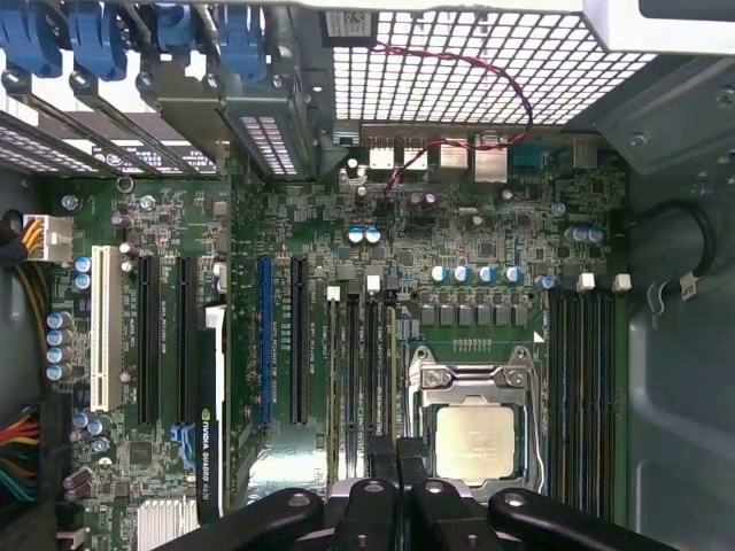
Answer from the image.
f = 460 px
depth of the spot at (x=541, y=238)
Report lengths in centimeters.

25.8

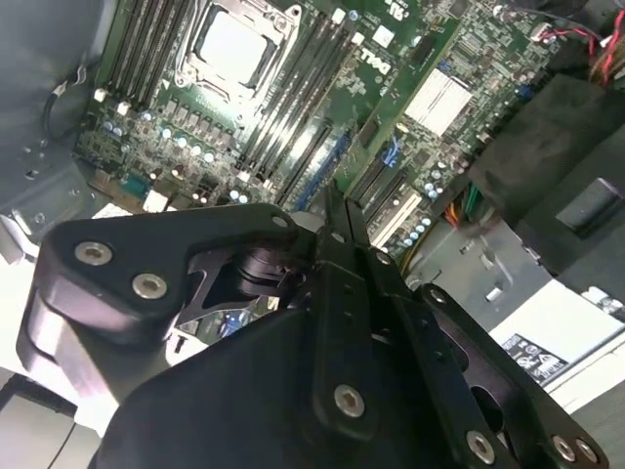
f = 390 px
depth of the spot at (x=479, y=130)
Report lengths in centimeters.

33.2

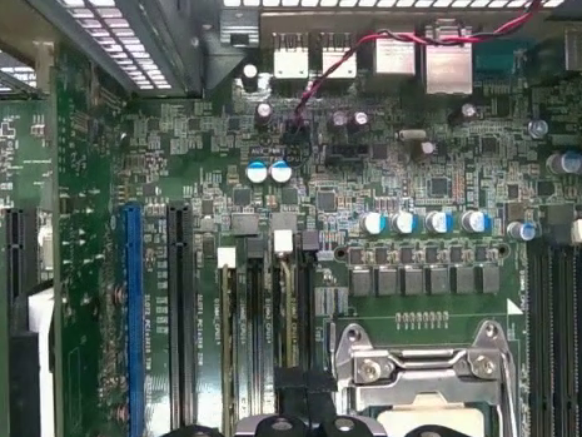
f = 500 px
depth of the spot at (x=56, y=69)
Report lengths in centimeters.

12.3

